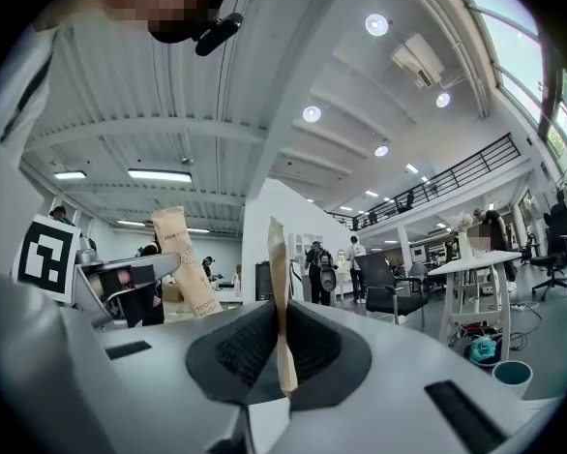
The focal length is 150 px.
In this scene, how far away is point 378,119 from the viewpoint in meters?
4.21

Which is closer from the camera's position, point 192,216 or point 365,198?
point 192,216

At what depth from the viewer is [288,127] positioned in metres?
1.45

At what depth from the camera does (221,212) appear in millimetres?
4052

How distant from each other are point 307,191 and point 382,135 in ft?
15.47

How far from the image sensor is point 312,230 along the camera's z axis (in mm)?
4188

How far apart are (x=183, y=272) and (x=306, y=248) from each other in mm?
3767

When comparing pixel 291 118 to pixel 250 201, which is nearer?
pixel 291 118

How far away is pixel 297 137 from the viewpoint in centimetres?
550.2

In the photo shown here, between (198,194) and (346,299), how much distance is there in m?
4.53

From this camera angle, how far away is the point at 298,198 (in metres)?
4.42

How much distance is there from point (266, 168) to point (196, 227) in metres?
3.35

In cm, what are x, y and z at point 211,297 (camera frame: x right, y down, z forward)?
(-11.5, 11.2, 20.5)

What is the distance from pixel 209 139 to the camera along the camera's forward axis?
177.9cm

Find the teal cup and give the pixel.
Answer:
[510,377]

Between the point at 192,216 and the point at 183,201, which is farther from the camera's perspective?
the point at 192,216

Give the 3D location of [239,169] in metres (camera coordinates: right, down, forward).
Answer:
(-0.783, -1.019, 2.460)

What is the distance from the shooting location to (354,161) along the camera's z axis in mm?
6546
